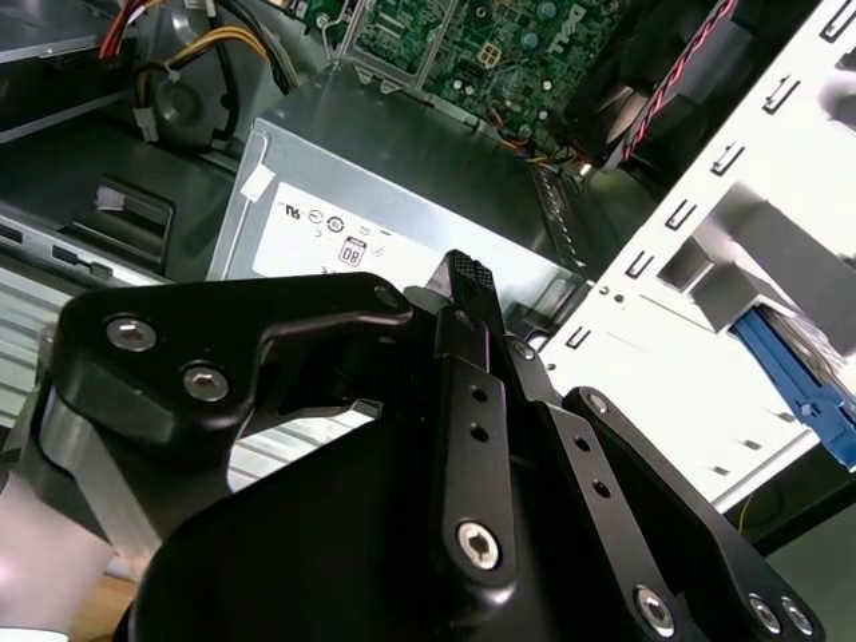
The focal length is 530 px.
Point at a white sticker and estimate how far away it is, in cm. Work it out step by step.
Position in the image: (260, 177)
Endpoints: (246, 197), (267, 169)
Size in pixels = √((267 - 246)² + (197 - 169)²) = 35 px
True size ≈ 1.4 cm
Distance = focal length × true size / size in pixels = 530 × 1.4 / 35 = 21.2 cm
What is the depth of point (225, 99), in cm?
32.6
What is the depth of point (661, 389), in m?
0.447
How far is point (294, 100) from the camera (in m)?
0.217
